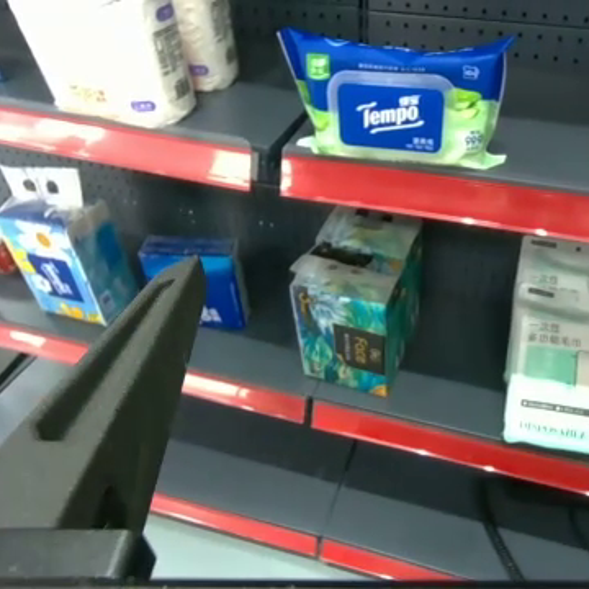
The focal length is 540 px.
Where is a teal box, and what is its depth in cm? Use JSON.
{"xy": [61, 239], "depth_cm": 75.6}
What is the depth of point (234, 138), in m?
0.53
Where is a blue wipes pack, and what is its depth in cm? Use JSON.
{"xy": [400, 103], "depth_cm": 47.2}
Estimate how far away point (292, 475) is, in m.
1.05
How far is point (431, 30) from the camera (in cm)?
68.7
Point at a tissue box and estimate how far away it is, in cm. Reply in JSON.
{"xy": [224, 313], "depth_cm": 84.8}
